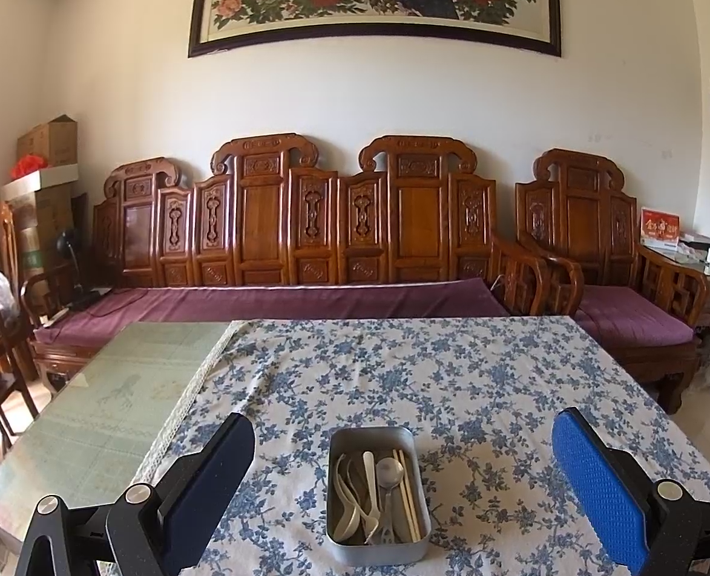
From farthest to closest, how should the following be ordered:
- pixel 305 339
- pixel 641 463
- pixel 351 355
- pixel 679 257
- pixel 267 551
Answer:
1. pixel 679 257
2. pixel 305 339
3. pixel 351 355
4. pixel 641 463
5. pixel 267 551

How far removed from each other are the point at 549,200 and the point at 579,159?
0.921 feet

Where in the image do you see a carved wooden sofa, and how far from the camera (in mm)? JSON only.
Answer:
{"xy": [308, 237], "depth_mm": 1649}

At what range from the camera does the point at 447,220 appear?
1.60 m

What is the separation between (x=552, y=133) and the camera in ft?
4.94

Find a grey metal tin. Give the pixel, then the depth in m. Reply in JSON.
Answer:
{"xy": [376, 546], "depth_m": 0.339}

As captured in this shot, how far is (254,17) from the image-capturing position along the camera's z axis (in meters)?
1.41

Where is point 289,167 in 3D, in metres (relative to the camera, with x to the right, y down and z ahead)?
(-0.306, -0.548, 1.617)

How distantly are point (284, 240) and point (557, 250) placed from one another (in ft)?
4.17

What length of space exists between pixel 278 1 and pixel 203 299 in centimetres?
144.9

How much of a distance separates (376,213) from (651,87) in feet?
5.63

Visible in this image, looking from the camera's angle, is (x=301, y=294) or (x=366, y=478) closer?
(x=366, y=478)

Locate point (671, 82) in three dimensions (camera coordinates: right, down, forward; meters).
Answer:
(1.734, -1.244, 1.294)

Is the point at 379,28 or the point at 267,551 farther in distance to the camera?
the point at 379,28

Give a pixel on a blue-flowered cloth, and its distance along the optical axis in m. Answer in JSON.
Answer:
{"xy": [436, 382], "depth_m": 0.728}

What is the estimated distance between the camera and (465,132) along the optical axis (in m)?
1.55

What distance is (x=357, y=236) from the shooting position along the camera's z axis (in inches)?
64.40

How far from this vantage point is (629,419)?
541 mm

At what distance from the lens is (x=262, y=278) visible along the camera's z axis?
66.14 inches

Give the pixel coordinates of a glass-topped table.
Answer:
(103, 413)

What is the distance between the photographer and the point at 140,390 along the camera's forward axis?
71.2 cm
